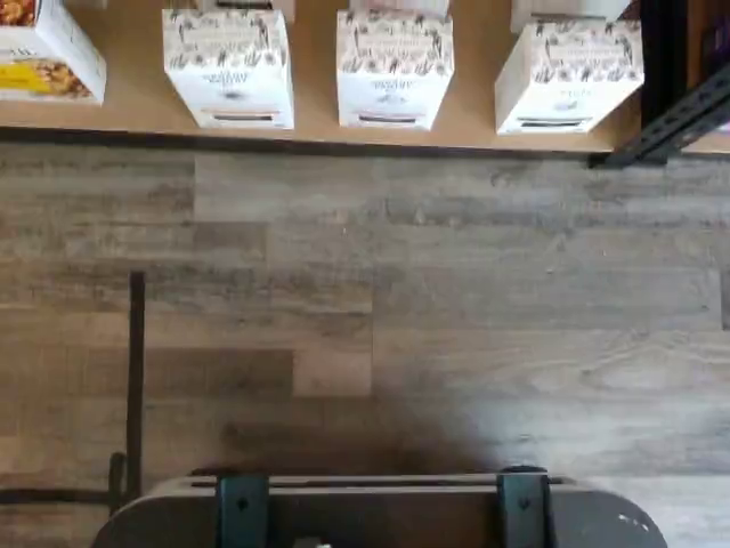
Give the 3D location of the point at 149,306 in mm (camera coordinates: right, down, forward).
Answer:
(-302, 27, 928)

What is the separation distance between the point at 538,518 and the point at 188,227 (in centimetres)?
60.4

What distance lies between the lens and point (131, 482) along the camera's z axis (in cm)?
90.3

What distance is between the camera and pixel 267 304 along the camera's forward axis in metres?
0.934

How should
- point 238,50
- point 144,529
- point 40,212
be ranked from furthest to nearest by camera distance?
1. point 40,212
2. point 238,50
3. point 144,529

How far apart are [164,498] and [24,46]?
490 mm

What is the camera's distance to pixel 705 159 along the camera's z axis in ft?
3.247

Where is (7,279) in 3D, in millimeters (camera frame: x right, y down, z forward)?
(-489, -10, 923)

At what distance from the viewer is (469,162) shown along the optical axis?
3.174 ft

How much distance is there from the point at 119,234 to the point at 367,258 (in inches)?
13.32

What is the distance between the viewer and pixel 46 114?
87.5 cm

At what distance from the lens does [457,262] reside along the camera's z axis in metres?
0.951

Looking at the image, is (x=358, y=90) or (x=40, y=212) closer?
(x=358, y=90)

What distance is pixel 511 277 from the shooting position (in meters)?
0.953

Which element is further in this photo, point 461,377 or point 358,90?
point 461,377

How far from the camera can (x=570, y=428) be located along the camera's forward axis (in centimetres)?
93.6

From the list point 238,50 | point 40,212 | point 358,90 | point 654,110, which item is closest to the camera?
point 238,50

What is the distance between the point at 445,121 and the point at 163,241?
41.1cm

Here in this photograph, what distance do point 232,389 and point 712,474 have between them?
0.661 m

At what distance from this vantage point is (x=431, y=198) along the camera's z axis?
3.148 ft

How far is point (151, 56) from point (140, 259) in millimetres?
264

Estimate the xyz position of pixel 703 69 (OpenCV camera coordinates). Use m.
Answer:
(0.379, -0.250, 0.798)

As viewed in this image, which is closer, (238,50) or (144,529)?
(144,529)
